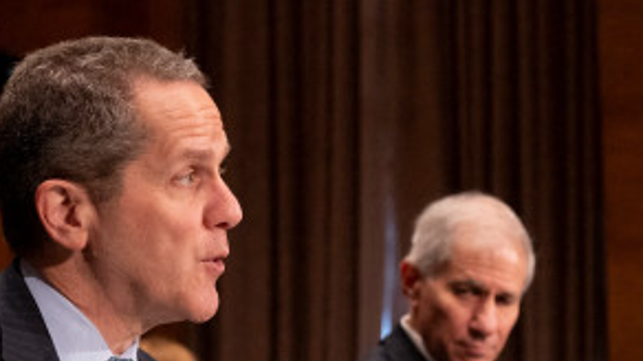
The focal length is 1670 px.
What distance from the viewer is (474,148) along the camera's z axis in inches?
299

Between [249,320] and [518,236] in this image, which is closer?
[518,236]

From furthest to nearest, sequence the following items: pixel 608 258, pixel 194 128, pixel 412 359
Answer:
pixel 608 258 > pixel 412 359 > pixel 194 128

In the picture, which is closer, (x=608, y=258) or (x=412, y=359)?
(x=412, y=359)

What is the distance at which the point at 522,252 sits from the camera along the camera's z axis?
12.2 ft

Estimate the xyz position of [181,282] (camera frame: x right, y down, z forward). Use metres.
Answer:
(-0.18, 0.13, 2.16)

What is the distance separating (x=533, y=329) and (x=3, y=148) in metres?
5.38

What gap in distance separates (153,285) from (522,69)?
5530mm

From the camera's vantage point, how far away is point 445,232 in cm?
370

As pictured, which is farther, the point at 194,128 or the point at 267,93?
the point at 267,93

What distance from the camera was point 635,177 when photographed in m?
7.39

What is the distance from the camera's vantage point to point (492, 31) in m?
7.63

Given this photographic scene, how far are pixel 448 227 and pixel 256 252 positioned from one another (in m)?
4.35

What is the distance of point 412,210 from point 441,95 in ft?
1.80

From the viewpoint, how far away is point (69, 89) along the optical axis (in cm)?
216

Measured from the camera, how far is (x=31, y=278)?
2.17 meters

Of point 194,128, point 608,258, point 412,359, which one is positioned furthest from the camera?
point 608,258

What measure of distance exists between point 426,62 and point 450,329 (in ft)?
14.3

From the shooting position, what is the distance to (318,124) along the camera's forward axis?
7.99m

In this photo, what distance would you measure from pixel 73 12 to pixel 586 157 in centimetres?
273

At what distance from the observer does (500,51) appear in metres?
7.58

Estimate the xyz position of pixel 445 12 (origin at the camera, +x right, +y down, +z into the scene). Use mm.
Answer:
(582, -788, 7842)

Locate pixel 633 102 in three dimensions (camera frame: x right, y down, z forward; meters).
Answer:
(1.39, -0.35, 7.43)
